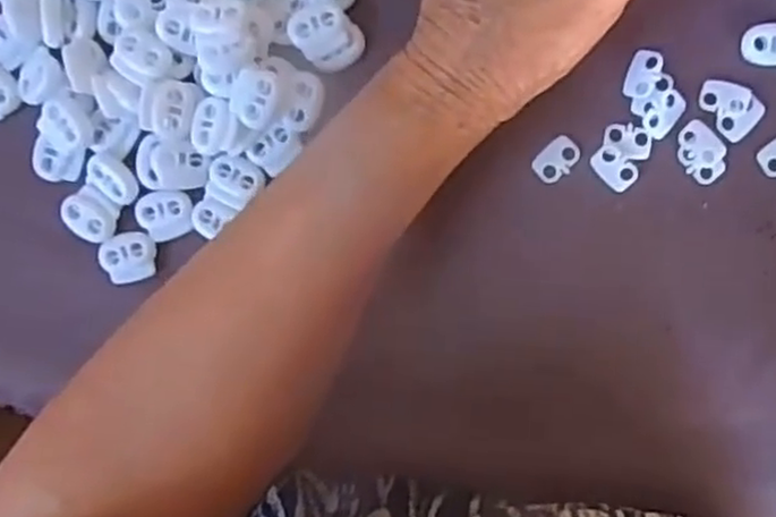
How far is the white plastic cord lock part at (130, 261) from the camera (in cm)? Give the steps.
Opposite edges: (97, 258), (156, 258)
Physical span ≈ 2.4 cm
Span in the image = 156 − 97 = 59 px
Focal length ≈ 760 px
Distance from the camera = focal length × physical span / span in the image = 760 × 2.4 / 59 = 30.9 cm
